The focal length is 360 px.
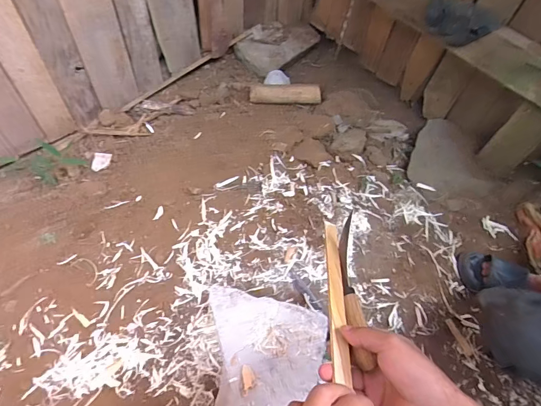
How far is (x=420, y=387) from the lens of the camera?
30.4 cm

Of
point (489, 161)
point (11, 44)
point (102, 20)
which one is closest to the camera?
point (11, 44)

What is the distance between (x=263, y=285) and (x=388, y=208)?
0.409 meters

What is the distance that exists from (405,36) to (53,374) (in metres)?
1.255

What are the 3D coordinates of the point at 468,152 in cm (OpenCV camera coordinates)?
(58.1, -14.8, 104.6)

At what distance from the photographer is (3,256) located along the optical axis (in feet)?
2.790

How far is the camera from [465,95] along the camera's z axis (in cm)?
100.0

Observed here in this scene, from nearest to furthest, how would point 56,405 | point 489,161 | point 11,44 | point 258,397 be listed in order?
point 258,397 < point 56,405 < point 11,44 < point 489,161

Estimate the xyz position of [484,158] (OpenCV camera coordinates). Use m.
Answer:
(0.609, -0.127, 1.014)

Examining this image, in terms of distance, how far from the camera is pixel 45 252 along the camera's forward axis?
85.9 centimetres

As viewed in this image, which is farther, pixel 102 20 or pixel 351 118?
pixel 351 118

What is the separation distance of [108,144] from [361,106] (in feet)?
2.610

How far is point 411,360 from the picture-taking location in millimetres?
317

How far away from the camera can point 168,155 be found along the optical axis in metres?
1.056

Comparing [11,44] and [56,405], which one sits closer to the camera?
[56,405]

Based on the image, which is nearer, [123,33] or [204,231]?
[204,231]

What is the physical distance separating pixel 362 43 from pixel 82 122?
3.096 ft

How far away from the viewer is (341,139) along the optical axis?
3.550 ft

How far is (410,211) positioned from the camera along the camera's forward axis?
948 mm

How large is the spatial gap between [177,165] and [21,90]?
1.357 ft

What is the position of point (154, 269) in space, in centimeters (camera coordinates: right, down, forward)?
(-26.4, 15.2, 81.7)

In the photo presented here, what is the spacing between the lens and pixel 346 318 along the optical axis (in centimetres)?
40.1

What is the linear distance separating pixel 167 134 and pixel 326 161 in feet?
1.606
